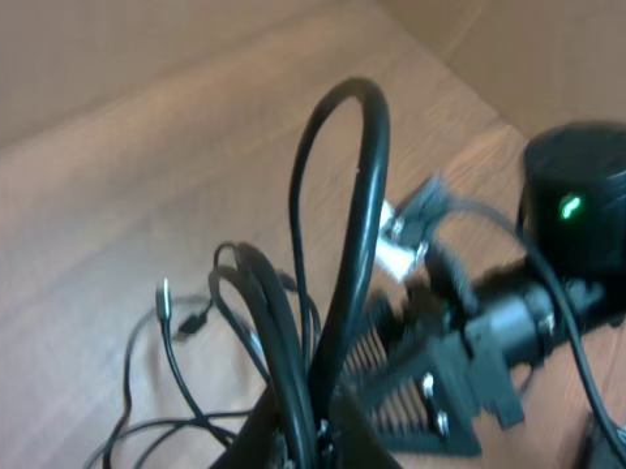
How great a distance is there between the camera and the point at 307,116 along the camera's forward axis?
0.653 m

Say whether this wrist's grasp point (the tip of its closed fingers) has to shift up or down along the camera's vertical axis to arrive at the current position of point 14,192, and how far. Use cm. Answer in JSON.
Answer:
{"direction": "up", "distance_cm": 7.9}

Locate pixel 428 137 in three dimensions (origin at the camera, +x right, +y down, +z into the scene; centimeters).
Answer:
(19.9, -16.7, 72.9)

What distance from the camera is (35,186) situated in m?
0.462

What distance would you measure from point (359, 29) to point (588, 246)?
713mm

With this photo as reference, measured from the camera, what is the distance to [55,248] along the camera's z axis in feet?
1.443

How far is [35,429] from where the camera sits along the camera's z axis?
0.366 meters

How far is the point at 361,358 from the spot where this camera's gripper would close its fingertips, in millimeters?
154

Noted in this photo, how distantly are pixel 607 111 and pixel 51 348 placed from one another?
2.876ft

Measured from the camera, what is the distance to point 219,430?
410 mm

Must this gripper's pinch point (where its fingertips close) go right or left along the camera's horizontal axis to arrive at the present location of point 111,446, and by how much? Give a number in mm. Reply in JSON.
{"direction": "left", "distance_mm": 181}

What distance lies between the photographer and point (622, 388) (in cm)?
62.1

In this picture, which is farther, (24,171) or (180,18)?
(180,18)

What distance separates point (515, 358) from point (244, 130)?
0.471 metres

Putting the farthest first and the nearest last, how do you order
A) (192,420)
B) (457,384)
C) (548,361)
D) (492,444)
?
(548,361) → (492,444) → (192,420) → (457,384)

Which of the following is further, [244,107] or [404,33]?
[404,33]

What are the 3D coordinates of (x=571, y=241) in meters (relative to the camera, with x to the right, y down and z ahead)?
(0.136, 0.004, 0.220)

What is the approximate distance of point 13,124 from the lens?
0.462m

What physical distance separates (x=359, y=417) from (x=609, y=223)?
0.660ft

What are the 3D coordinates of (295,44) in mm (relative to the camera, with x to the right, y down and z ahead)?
(-30, -324, 722)

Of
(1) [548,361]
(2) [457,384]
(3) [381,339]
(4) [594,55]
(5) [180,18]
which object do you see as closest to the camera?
(2) [457,384]

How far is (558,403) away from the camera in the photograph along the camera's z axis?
22.39 inches

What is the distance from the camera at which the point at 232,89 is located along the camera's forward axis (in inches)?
24.65

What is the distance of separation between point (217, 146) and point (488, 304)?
0.431 meters

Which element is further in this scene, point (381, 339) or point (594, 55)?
point (594, 55)

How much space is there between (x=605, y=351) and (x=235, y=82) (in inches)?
27.47

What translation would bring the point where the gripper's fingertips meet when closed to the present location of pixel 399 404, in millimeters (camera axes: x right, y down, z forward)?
(46, 55, 125)
